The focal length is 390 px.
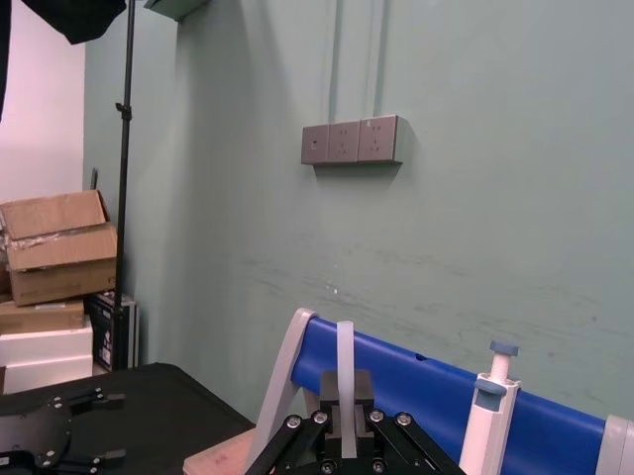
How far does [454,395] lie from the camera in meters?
0.299

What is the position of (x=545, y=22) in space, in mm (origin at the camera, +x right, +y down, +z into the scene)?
(346, -342, 595)

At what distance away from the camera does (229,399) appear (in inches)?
47.32

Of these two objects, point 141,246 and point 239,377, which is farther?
point 141,246

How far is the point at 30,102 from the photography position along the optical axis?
6.793 ft

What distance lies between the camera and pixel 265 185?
3.505 feet

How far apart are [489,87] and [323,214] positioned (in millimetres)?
430

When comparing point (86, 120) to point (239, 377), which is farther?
point (86, 120)

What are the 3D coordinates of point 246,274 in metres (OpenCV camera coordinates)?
(-0.217, 0.089, 1.132)

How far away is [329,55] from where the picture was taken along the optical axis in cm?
90.6

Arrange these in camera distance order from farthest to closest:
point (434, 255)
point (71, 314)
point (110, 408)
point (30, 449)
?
point (71, 314), point (434, 255), point (110, 408), point (30, 449)

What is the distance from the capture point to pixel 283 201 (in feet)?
3.339

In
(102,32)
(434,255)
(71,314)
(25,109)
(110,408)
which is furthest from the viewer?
(25,109)

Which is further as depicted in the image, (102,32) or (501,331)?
(102,32)

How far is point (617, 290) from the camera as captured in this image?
532 mm

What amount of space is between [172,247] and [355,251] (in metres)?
0.879

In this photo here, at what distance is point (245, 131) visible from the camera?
1136 millimetres

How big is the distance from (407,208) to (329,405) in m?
0.645

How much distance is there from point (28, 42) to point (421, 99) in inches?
90.18

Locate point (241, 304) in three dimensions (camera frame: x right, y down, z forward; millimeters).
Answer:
(-236, 179, 1154)

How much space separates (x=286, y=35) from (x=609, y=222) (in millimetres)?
853

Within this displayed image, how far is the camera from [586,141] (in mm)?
558

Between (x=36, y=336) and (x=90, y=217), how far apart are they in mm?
519
